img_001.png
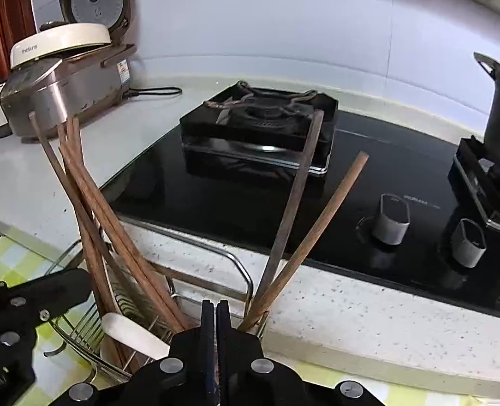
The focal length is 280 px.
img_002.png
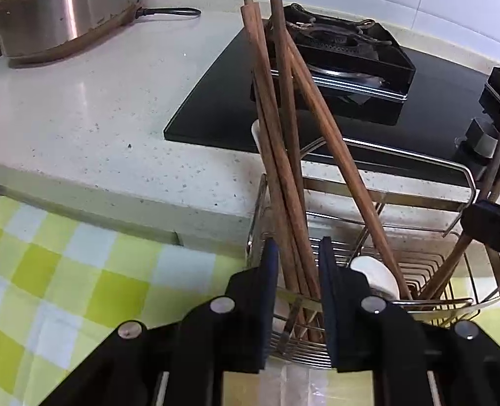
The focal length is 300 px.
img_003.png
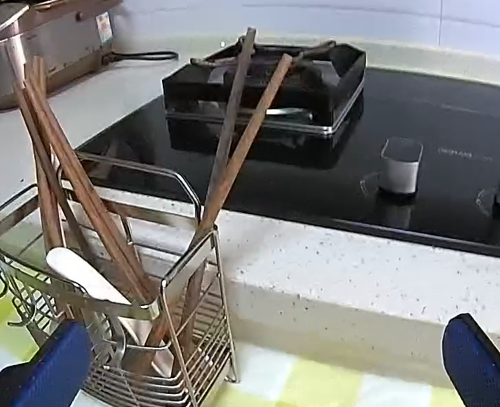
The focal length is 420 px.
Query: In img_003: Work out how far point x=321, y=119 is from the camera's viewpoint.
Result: I'd say 42.9 cm.
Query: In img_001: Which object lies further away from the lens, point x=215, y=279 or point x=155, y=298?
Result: point x=215, y=279
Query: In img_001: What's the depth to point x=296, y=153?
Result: Close to 36.8 cm.
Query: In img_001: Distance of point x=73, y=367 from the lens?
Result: 23.4 cm from the camera.
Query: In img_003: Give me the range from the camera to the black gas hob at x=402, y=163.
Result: Roughly 30.2 cm from the viewpoint.
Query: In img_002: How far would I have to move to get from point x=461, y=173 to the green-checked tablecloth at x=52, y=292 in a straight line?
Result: Somewhere around 43.7 cm.
